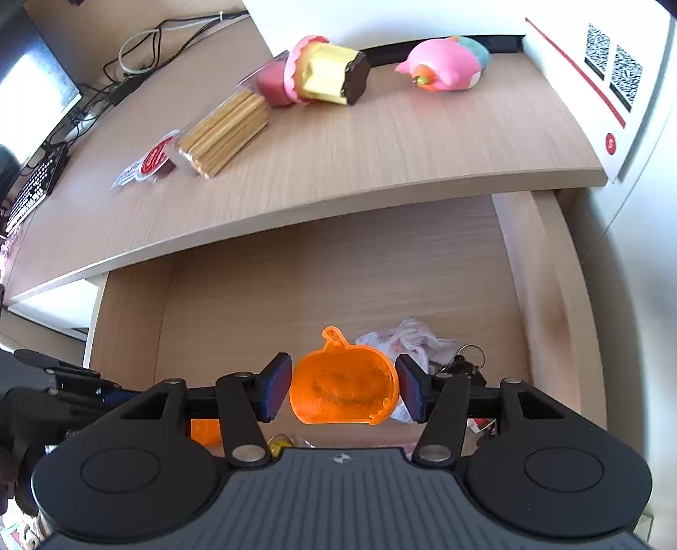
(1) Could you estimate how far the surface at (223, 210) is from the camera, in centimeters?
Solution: 19.5
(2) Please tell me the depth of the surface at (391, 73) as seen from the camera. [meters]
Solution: 0.204
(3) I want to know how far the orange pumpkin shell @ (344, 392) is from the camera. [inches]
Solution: 4.9
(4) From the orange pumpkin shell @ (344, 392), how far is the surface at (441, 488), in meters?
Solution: 0.080
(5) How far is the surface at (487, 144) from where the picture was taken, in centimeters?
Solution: 15.3
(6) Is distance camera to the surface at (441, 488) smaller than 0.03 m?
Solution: no
